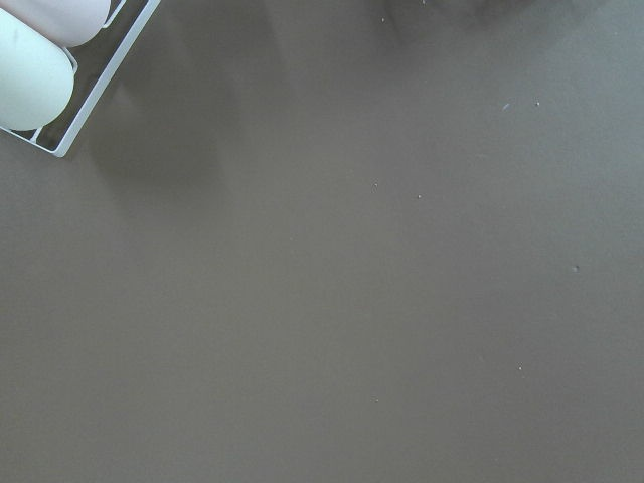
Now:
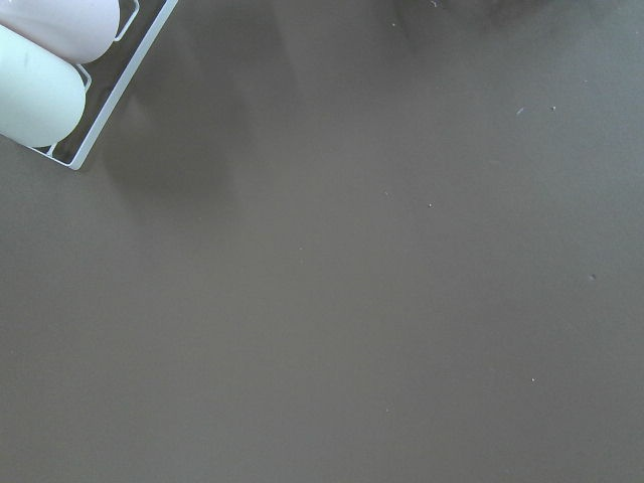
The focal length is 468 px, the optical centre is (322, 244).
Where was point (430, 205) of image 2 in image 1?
[418, 197]
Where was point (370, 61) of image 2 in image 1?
[360, 55]
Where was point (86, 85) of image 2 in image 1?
[73, 69]
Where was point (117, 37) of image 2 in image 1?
[105, 24]
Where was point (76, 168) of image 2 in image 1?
[61, 155]
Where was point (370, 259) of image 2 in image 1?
[360, 249]
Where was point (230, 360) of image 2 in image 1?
[219, 351]
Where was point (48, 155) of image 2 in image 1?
[32, 141]
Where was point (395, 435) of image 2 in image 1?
[385, 425]
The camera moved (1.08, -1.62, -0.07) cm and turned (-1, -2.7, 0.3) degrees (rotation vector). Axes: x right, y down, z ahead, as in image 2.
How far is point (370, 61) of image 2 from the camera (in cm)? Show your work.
In image 1: (360, 55)
Lens distortion: small
With the camera's turn undone = (360, 55) rotated by (1, 2.7, -0.3) degrees = (382, 44)
Shift in y = 44 - 61 = -17 px
Pixels from centre = 44 - 244 = -200 px
Depth = (focal length × move down - pixels from centre × move ahead) / shift = (468 × (-1.62) - (-200) × (-0.07)) / (-17) = (-758.16 - 14) / (-17) = -772.16 / (-17) = 45.4 cm
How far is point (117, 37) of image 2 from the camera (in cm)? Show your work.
In image 1: (105, 24)
Lens distortion: small
With the camera's turn undone = (105, 24) rotated by (1, 2.7, -0.3) degrees = (128, 20)
Shift in y = 20 - 37 = -17 px
Pixels from centre = 20 - 244 = -224 px
Depth = (focal length × move down - pixels from centre × move ahead) / shift = (468 × (-1.62) - (-224) × (-0.07)) / (-17) = (-758.16 - 15.68) / (-17) = -773.84 / (-17) = 45.5 cm
